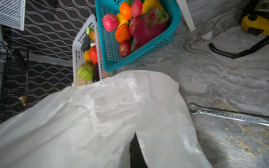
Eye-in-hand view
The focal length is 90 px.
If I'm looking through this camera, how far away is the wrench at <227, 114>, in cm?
Around 20.5 cm.
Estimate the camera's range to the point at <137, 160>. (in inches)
Around 2.3 in.
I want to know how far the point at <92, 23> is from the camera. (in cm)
Around 45.0 cm.
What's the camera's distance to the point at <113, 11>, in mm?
Around 443 mm.
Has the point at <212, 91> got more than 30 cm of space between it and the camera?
No.
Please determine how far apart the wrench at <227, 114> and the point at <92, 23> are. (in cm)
Around 56.8 cm.
